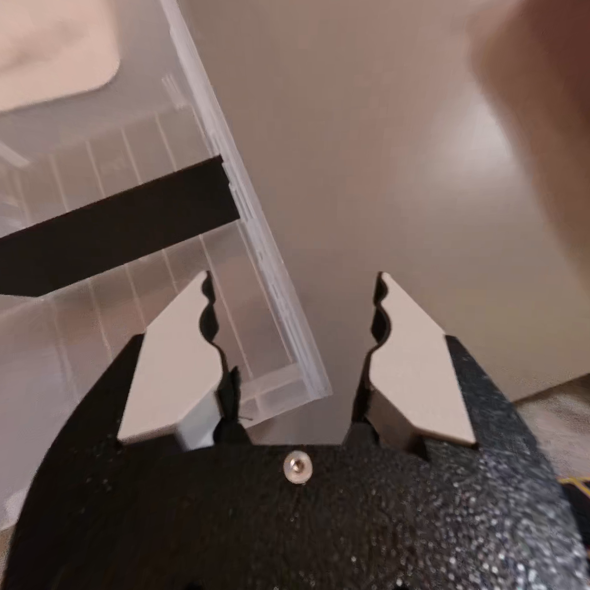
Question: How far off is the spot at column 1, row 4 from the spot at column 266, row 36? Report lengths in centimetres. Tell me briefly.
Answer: Close to 26.4 cm.

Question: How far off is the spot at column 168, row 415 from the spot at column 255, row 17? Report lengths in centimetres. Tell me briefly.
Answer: Close to 35.8 cm.

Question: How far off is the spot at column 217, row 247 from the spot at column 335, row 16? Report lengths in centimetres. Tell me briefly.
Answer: Close to 25.9 cm.

